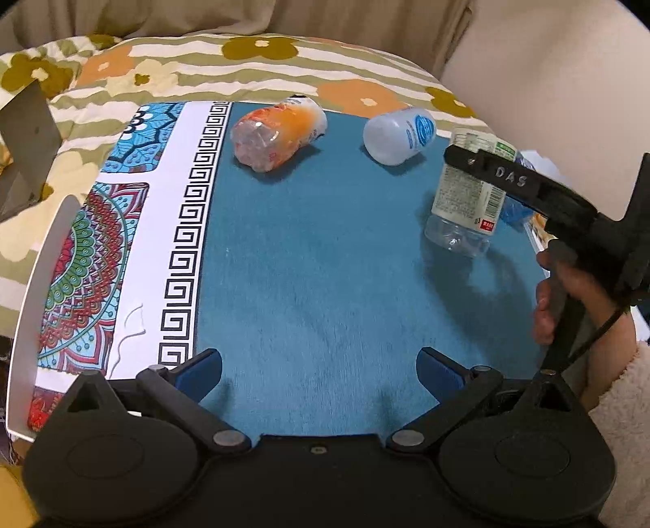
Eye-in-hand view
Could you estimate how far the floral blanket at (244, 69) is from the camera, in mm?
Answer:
691
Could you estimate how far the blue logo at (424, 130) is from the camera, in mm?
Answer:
285
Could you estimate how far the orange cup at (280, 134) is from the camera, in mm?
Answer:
232
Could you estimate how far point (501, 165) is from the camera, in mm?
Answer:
145
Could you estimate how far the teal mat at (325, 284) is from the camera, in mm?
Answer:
228
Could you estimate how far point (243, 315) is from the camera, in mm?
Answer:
203
